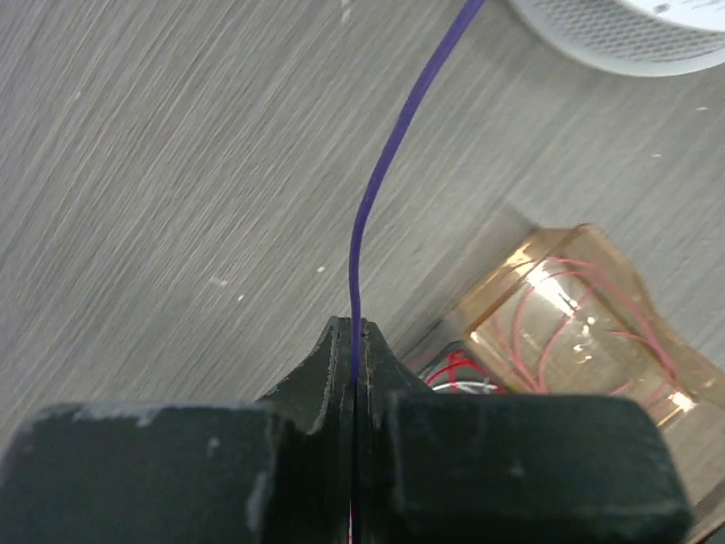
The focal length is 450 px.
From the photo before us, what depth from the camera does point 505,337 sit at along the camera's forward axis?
0.275 metres

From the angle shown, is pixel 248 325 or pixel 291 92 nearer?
pixel 291 92

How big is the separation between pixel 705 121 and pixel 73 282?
0.403 meters

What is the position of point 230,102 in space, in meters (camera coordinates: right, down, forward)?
(-0.081, -0.104, 0.269)

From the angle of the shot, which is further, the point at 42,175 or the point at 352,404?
the point at 42,175

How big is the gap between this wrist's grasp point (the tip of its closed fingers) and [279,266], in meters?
0.144

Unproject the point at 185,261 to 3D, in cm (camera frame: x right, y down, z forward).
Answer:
(-11.5, -0.8, 28.6)

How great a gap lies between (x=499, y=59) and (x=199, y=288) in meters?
0.230

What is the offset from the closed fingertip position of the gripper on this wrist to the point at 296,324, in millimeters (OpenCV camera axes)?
(-40, 14, 138)

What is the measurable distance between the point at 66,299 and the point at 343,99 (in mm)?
225

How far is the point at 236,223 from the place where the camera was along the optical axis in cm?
28.0

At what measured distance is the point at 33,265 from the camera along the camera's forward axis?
293 mm

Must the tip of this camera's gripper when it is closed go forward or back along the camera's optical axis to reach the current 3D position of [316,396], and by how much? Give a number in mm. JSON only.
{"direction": "back", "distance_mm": 67}

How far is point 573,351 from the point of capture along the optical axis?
0.900ft

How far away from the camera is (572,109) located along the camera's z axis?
0.842 feet

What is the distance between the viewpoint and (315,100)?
266 mm

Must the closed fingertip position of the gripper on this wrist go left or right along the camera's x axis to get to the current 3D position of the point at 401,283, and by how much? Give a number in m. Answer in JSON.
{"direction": "right", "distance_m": 0.027}

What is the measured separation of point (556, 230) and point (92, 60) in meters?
0.295

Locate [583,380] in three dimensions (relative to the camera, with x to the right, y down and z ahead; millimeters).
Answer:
(138, 66, 277)

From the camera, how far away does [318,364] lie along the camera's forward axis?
3.94 inches

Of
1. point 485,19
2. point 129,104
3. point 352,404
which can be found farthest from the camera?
point 129,104

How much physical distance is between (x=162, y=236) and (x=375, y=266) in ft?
0.453

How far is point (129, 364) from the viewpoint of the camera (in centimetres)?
29.9

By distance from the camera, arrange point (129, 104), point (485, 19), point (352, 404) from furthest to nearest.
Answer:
1. point (129, 104)
2. point (485, 19)
3. point (352, 404)

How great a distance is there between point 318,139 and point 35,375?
254 mm

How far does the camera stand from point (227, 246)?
28.2cm
